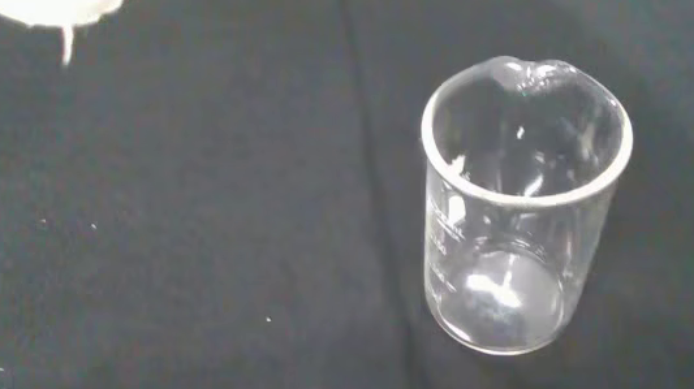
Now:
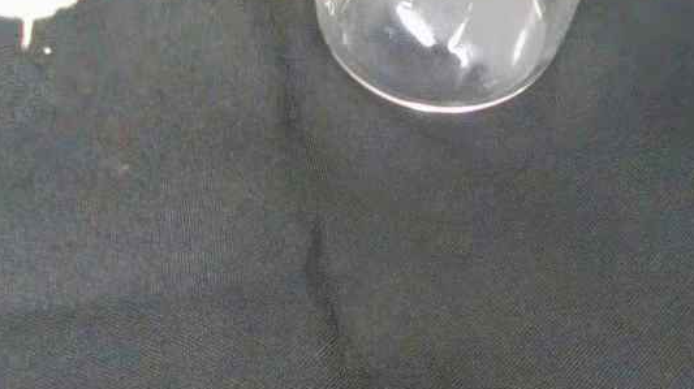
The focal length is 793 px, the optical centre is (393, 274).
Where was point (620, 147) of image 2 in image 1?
[615, 376]
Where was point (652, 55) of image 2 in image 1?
[634, 316]
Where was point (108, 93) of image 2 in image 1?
[306, 347]
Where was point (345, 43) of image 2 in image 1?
[444, 315]
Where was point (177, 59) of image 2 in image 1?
[345, 325]
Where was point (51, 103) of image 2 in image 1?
[274, 354]
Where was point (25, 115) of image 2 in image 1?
[260, 362]
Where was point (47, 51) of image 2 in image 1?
[271, 323]
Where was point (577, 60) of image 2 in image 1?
[586, 320]
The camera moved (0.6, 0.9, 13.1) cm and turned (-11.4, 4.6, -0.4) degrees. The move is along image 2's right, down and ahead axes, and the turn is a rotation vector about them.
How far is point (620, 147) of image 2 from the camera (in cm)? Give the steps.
In image 1: (615, 376)
Lens distortion: small
Without the rotation = (615, 376) rotated by (11.4, -4.6, 0.4) degrees = (546, 218)
Disparity in x = 546 - 620 = -74 px
Pixels from centre = 546 - 393 = 153 px
Depth = (focal length * move right - pixels from centre * move ahead) / disparity = (793 * 0.6 - 153 * 13.1) / (-74) = (475.8 - 2004.3) / (-74) = -1528.5 / (-74) = 20.7 cm
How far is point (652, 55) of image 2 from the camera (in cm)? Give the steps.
In image 1: (634, 316)
Lens distortion: small
Without the rotation = (634, 316) rotated by (11.4, -4.6, 0.4) degrees = (568, 159)
Disparity in y = 159 - 55 = 104 px
Pixels from centre = 159 - 274 = -115 px
Depth = (focal length * move down - pixels from centre * move ahead) / disparity = (793 * 0.9 - (-115) * 13.1) / 104 = (713.7 - (-1506.5)) / 104 = 2220.2 / 104 = 21.3 cm
